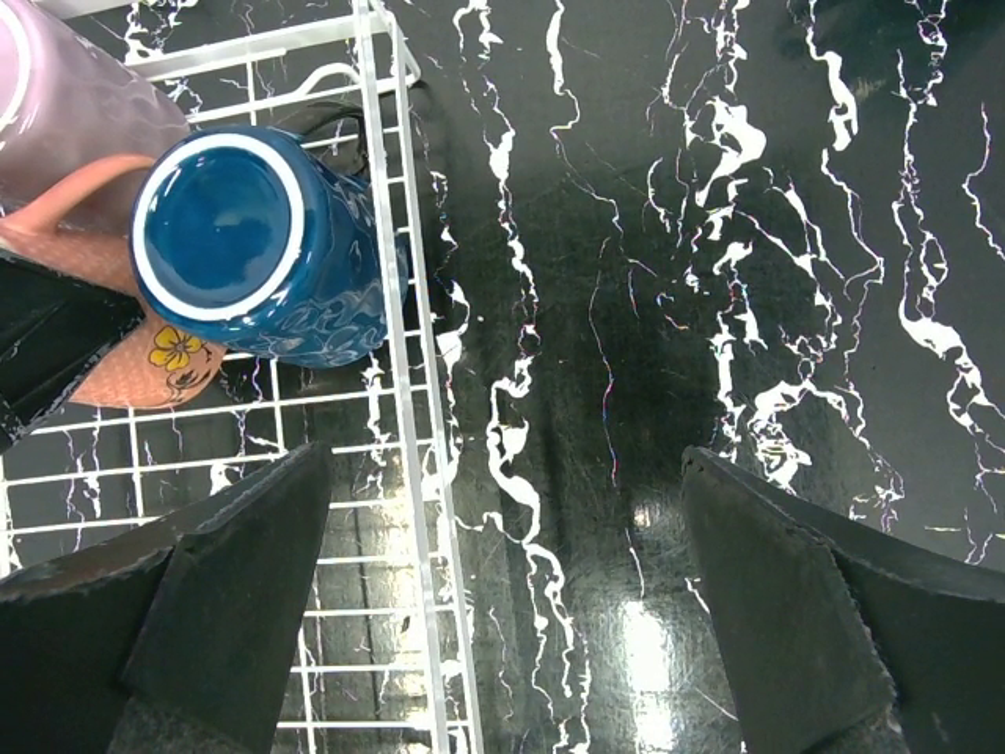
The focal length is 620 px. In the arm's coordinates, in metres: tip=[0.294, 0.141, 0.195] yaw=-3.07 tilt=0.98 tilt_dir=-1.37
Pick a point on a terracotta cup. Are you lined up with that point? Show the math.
Terracotta cup: at (159, 368)
Spot straight below the gripper: (573, 451)
Error right in the picture ≈ -0.189 m
Error up in the picture ≈ 0.042 m
Picture right, in the arm's axes = (cos(yaw), sin(yaw)) = (cos(-3.07), sin(-3.07)) = (-0.997, -0.072)
Picture up, in the arm's axes = (-sin(yaw), cos(yaw)) = (0.072, -0.997)
Move = error right × picture right + error up × picture up = -0.189 × (-0.997, -0.072) + 0.042 × (0.072, -0.997) = (0.191, -0.028) m
New position = tip + move = (0.294, 0.141) + (0.191, -0.028) = (0.485, 0.113) m
Distance to move = √(0.191² + (-0.028)²) = 0.193 m
Lined up (within 0.02 m)? 0.193 ≥ 0.02, so no
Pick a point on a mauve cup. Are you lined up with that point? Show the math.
Mauve cup: at (74, 109)
Spot straight below the gripper: (573, 451)
Error right in the picture ≈ -0.195 m
Error up in the picture ≈ 0.146 m
Picture right, in the arm's axes = (cos(yaw), sin(yaw)) = (cos(-3.07), sin(-3.07)) = (-0.997, -0.072)
Picture up, in the arm's axes = (-sin(yaw), cos(yaw)) = (0.072, -0.997)
Move = error right × picture right + error up × picture up = -0.195 × (-0.997, -0.072) + 0.146 × (0.072, -0.997) = (0.205, -0.132) m
New position = tip + move = (0.294, 0.141) + (0.205, -0.132) = (0.499, 0.009) m
Distance to move = √(0.205² + (-0.132)²) = 0.244 m
Lined up (within 0.02 m)? 0.244 ≥ 0.02, so no
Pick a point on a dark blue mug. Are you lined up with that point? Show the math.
Dark blue mug: at (253, 242)
Spot straight below the gripper: (573, 451)
Error right in the picture ≈ -0.101 m
Error up in the picture ≈ 0.077 m
Picture right, in the arm's axes = (cos(yaw), sin(yaw)) = (cos(-3.07), sin(-3.07)) = (-0.997, -0.072)
Picture up, in the arm's axes = (-sin(yaw), cos(yaw)) = (0.072, -0.997)
Move = error right × picture right + error up × picture up = -0.101 × (-0.997, -0.072) + 0.077 × (0.072, -0.997) = (0.106, -0.069) m
New position = tip + move = (0.294, 0.141) + (0.106, -0.069) = (0.400, 0.072) m
Distance to move = √(0.106² + (-0.069)²) = 0.126 m
Lined up (within 0.02 m)? 0.126 ≥ 0.02, so no
